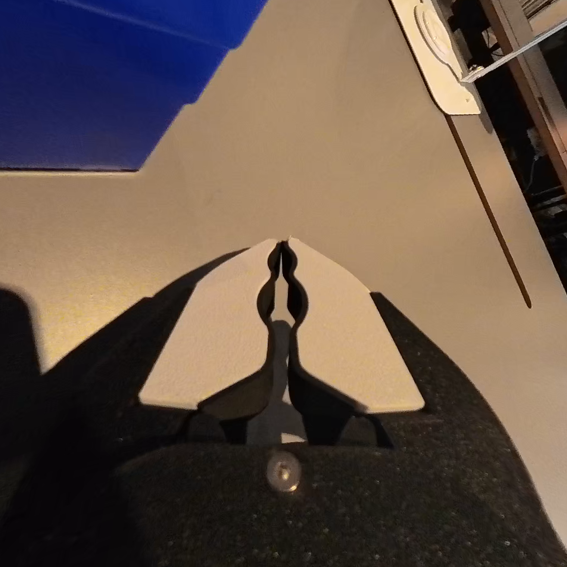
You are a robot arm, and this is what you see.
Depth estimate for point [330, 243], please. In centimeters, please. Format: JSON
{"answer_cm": 19.3}

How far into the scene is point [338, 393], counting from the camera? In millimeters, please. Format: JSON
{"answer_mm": 66}

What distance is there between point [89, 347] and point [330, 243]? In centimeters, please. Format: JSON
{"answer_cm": 13.9}

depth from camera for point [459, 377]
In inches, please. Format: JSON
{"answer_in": 2.8}

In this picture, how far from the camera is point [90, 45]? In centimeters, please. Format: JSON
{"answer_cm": 6.5}

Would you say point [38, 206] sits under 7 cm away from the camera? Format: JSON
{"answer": false}

